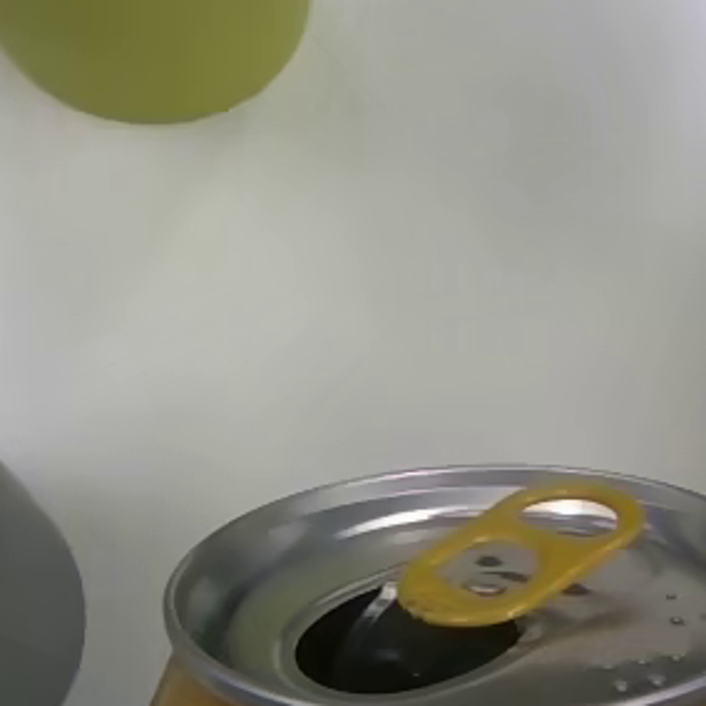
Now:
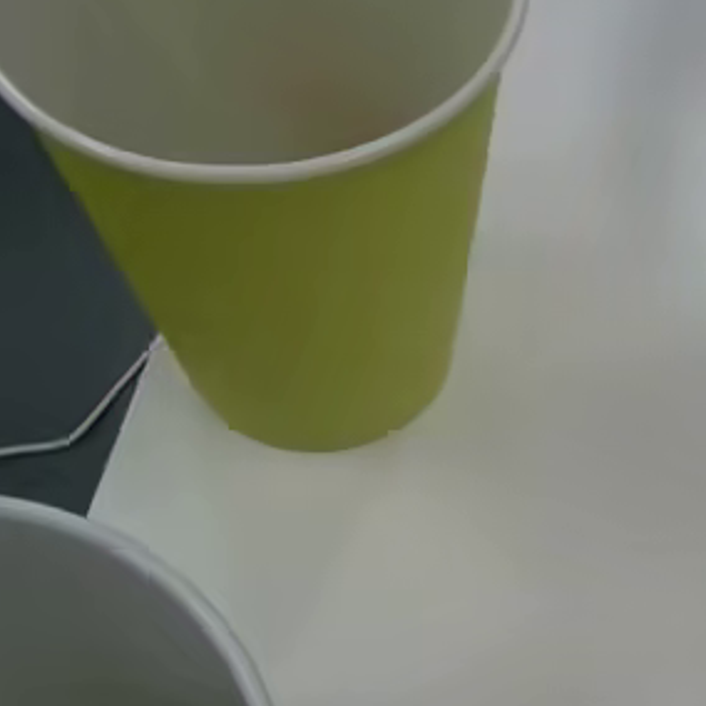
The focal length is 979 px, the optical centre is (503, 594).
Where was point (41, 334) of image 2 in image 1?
out of view
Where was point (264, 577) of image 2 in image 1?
[61, 273]
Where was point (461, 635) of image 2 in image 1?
[280, 366]
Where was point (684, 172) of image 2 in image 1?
out of view
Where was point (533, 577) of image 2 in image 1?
[369, 311]
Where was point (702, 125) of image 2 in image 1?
out of view
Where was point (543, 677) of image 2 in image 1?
[365, 423]
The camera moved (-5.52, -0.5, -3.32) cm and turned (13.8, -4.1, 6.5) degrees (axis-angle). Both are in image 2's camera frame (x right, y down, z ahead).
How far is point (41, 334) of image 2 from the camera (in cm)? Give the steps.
In image 1: out of view, so can't triangulate
Estimated depth ≈ 143.8 cm
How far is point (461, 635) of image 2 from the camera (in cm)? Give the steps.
In image 1: (280, 366)
Lens distortion: small
Without the rotation = (280, 366) rotated by (-13.8, 4.1, -6.5) degrees = (347, 628)
Shift in x = 347 - 461 = -114 px
Pixels from centre = 347 - 503 = -156 px
Depth = (focal length * move right - pixels from centre * move ahead) / shift = (979 * (-5.52) - (-156) * (-3.32)) / (-114) = (-5404.08 - 517.92) / (-114) = -5922 / (-114) = 51.9 cm
